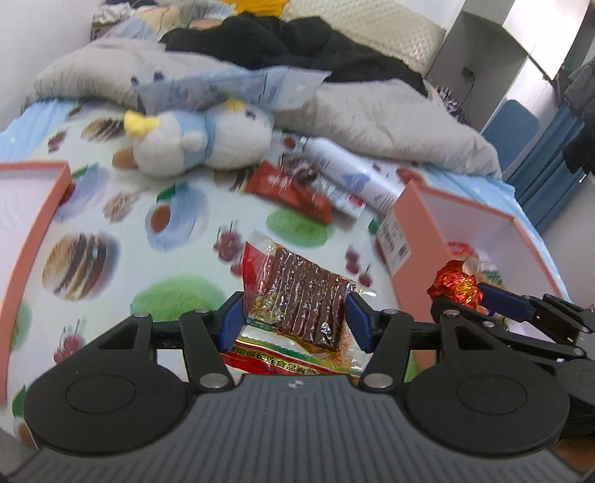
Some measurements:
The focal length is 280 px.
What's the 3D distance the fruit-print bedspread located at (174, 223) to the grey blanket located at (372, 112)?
Roughly 556 mm.
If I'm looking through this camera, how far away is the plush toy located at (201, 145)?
Somewhere near 355 mm.
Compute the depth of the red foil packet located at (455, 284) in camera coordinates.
Looks like 173 mm.
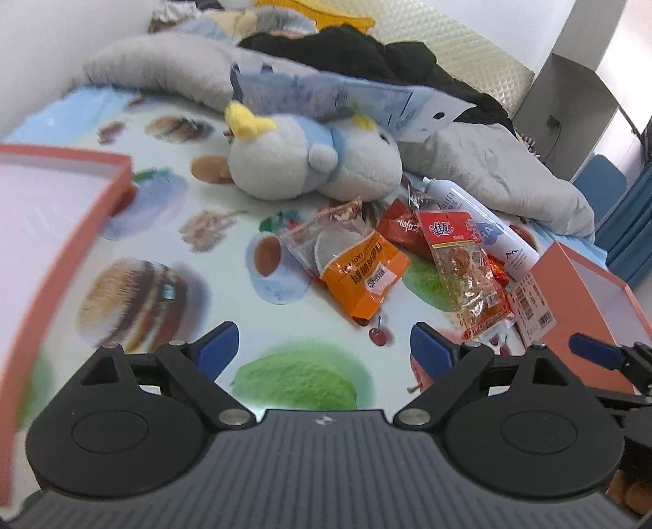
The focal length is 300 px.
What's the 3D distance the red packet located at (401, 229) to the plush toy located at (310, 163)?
Roughly 144 mm.
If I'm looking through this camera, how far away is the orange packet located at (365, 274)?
Somewhere near 281 mm.
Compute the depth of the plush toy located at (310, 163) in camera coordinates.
Looks like 297 mm.
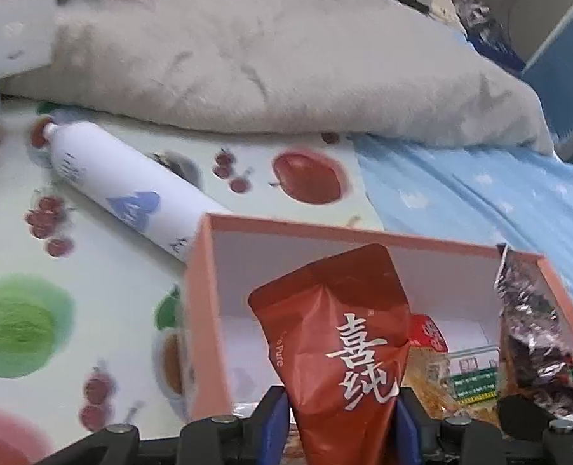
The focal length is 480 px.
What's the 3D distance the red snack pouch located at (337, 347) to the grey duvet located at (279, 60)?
Roughly 475 mm.
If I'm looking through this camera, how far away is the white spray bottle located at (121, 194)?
Somewhere near 383 mm.
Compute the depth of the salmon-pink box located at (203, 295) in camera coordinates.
Looks like 268 mm.
